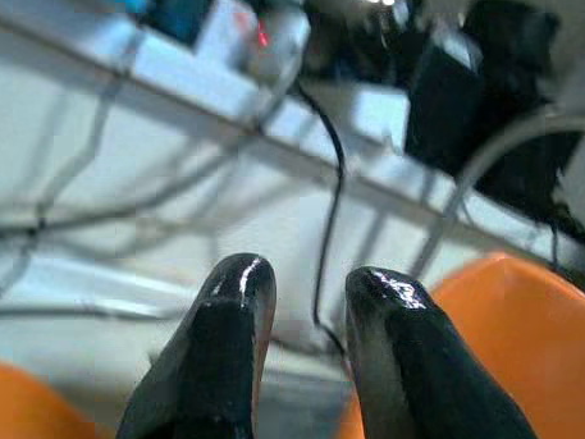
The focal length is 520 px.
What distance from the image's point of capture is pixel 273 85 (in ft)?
1.453

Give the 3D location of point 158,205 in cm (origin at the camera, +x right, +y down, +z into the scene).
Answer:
(-12.2, -1.2, 46.3)

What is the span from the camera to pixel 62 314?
0.396 metres

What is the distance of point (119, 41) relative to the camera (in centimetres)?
37.5

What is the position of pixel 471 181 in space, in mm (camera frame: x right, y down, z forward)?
(181, -37, 534)

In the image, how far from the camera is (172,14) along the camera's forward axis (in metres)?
0.447

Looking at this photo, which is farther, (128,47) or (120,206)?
(120,206)

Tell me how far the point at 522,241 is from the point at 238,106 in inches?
18.00

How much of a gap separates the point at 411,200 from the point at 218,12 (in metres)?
0.290

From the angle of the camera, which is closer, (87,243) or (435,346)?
(435,346)

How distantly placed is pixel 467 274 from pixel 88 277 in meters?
0.330

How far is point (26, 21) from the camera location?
0.351m

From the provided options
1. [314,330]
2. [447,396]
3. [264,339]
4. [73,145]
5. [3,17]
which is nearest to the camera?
[447,396]

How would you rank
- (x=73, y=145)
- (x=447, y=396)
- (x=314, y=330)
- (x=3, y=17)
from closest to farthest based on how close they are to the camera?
(x=447, y=396) < (x=3, y=17) < (x=73, y=145) < (x=314, y=330)

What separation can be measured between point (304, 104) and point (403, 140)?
123 millimetres

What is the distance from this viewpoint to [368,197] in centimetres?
57.4

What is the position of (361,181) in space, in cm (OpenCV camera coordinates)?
(7.3, -3.9, 55.9)

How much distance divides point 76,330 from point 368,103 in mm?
313

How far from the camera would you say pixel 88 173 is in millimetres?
423

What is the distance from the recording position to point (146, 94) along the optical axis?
41.8cm

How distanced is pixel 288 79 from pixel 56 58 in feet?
0.610

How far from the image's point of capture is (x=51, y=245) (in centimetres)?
42.5
